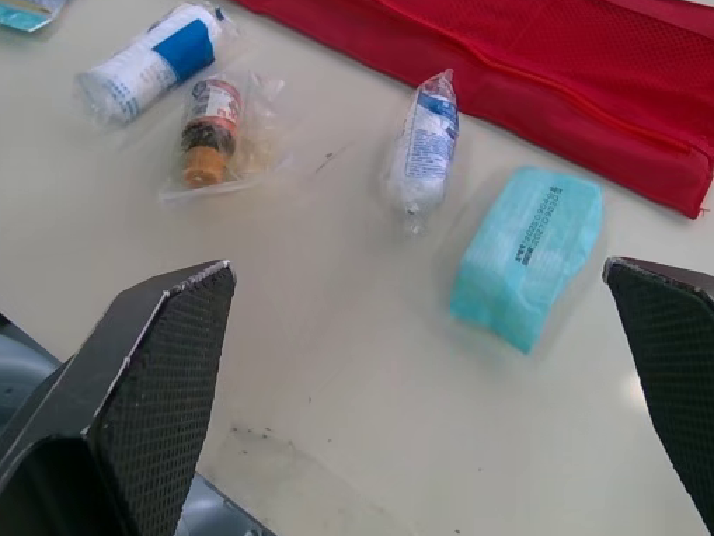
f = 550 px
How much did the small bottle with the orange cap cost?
The photo doesn't show its price, so I can't tell.
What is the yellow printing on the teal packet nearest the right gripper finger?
The printing on that packet is dark, not yellow.
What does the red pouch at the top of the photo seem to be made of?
It seems to be made of fabric with a mesh panel.
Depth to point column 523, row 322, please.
225 millimetres
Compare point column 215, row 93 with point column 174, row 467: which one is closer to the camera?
Point column 174, row 467
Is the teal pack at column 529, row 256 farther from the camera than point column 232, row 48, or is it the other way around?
Point column 232, row 48
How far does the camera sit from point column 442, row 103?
287 millimetres
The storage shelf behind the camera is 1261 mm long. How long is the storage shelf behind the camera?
The storage shelf behind the camera is 1261 mm long.
